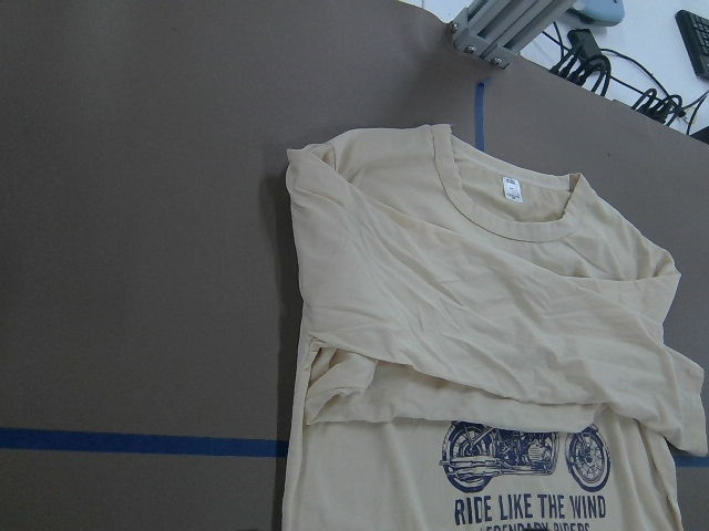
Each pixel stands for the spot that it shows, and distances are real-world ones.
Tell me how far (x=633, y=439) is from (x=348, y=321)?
296 millimetres

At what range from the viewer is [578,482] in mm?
418

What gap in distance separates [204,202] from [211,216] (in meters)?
0.010

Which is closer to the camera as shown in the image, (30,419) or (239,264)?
(30,419)

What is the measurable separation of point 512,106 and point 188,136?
32.8cm

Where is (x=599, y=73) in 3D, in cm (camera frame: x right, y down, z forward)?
(37.7, -30.1, 79.2)

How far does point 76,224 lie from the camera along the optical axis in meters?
0.305

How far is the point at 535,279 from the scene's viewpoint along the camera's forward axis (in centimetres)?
45.9

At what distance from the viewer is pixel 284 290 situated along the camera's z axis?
353mm

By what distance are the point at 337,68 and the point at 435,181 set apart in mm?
127

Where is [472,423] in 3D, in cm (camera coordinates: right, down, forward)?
(8.8, 11.6, 38.6)

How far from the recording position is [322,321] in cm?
35.2

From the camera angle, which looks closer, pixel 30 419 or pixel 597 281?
pixel 30 419

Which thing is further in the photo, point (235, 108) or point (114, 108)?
point (235, 108)

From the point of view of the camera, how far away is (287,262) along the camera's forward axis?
36.0 cm

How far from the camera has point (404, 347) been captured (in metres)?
0.373

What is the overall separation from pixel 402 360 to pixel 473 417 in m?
0.074

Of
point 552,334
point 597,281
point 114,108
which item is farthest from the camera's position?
point 597,281

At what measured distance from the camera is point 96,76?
0.336m

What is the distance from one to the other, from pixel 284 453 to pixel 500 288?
0.228 meters

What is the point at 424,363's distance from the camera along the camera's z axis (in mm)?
373

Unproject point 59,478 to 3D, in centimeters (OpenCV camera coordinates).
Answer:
(-15.3, 10.9, 26.5)

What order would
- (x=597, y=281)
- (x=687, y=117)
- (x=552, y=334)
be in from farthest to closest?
(x=687, y=117)
(x=597, y=281)
(x=552, y=334)
